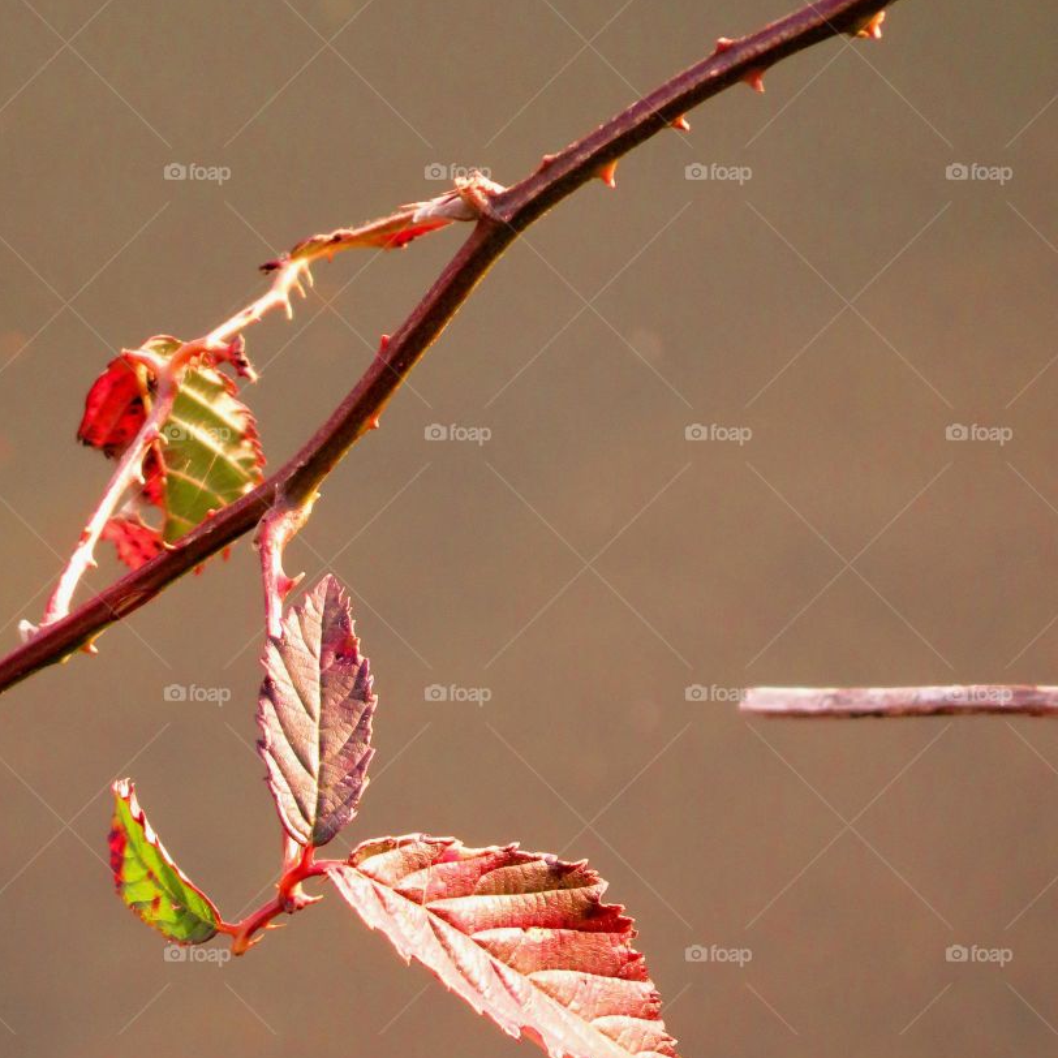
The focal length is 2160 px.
[request] What's the depth of the serrated leaf near (523,951) in this frame?
[reply] 25.5 cm
[request] Estimate the camera's range to the small green leaflet near (205,446).
[reply] 33.0 cm
[request] Along the viewing direction, how far away is the point at (310,765)?
[reply] 25.5 cm
